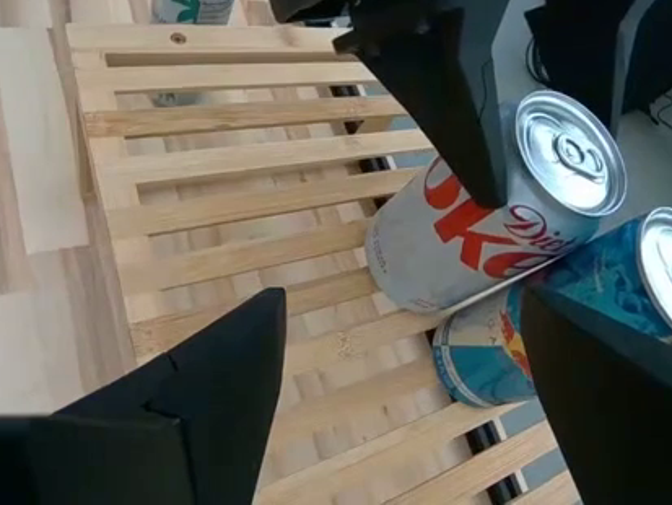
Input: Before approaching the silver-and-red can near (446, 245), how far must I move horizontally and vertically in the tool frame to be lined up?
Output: Shift 0.026 m right and 0.035 m down.
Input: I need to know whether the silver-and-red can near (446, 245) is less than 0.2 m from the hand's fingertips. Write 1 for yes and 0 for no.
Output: 1
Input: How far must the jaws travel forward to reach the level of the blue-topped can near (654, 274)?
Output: Around 0.059 m forward.
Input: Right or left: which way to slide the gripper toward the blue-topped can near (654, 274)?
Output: Going by the photo, right.
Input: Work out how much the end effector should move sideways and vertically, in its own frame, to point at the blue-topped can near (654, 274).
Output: The gripper should go 0.086 m right and 0.023 m down.
